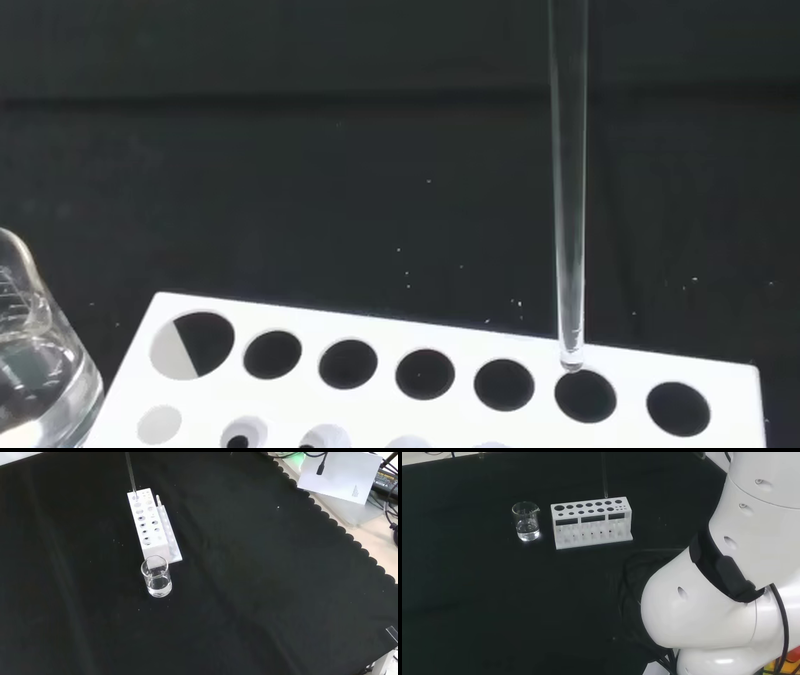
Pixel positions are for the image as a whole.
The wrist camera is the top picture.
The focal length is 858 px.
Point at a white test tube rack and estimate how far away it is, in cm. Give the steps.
Location: (410, 393)
Opposite edges: (110, 391), (759, 391)
Apparent span = 759 - 110 = 649 px
Actual span ~ 22.9 cm
Distance = focal length * actual span / apparent span = 858 * 22.9 / 649 = 30.3 cm
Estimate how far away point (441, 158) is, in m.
0.512
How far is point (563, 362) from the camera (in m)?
0.313
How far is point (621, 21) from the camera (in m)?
0.599
